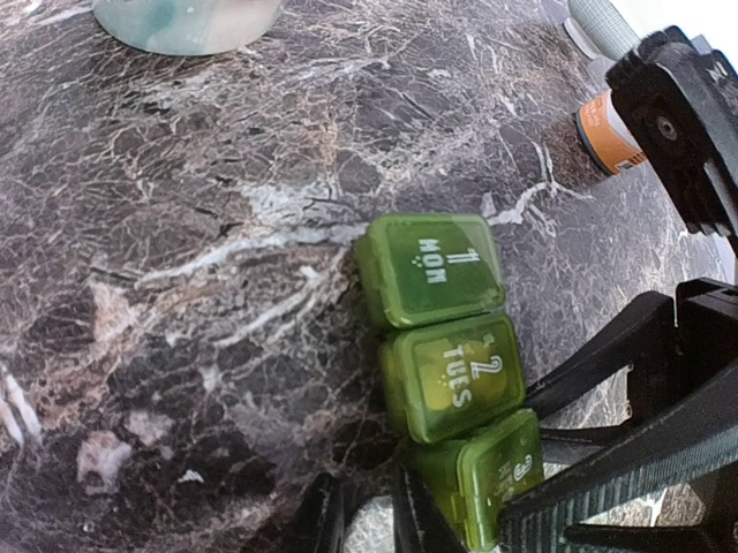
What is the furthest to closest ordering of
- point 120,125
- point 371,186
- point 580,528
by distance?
point 371,186 > point 120,125 > point 580,528

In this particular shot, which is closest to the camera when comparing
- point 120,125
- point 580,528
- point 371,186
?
point 580,528

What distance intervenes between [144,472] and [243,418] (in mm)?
29

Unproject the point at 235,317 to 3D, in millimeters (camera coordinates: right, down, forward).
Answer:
(-31, 10, 98)

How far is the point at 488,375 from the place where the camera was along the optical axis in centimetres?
9.9

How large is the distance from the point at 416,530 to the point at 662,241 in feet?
1.026

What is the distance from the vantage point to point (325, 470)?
9.7 centimetres

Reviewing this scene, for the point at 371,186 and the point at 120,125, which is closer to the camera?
the point at 120,125

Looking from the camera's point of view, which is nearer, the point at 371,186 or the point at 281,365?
the point at 281,365

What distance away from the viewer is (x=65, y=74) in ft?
0.287

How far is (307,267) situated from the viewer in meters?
0.110

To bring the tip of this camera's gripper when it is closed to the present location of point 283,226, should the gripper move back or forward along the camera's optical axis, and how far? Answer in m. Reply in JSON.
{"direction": "forward", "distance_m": 0.018}

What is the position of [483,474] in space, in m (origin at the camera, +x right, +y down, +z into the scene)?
(0.028, 0.045, 0.080)

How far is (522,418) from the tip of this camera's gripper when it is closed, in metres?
0.045

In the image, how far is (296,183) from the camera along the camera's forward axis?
0.116m

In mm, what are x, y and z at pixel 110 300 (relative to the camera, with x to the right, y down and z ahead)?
(-61, 5, 83)

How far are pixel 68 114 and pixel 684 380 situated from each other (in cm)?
21.5

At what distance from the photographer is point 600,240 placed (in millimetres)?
195

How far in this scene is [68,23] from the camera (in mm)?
90

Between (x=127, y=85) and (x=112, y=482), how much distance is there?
110 mm

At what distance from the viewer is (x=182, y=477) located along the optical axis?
81 millimetres

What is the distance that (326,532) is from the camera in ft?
0.212

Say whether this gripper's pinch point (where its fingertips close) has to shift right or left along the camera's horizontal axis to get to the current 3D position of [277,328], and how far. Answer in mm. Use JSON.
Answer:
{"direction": "left", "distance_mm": 24}

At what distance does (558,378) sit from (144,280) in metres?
0.122

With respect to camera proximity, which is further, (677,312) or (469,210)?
(469,210)

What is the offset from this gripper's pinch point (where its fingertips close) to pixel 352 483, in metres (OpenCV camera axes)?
(-0.004, 0.003, 0.007)

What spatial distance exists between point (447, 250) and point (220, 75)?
0.091 m
